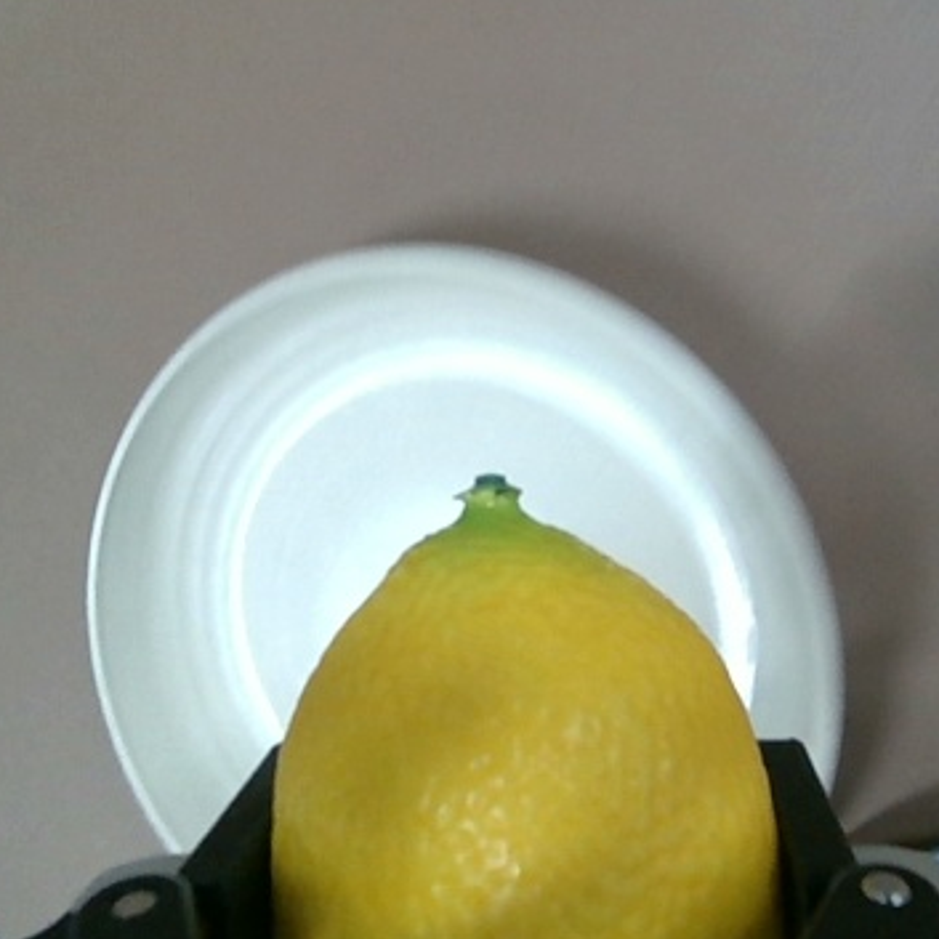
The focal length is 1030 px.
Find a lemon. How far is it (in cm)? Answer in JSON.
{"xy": [528, 841], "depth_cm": 11.7}
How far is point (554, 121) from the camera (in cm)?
25.4
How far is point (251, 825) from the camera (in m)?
0.13
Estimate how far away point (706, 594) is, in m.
0.25
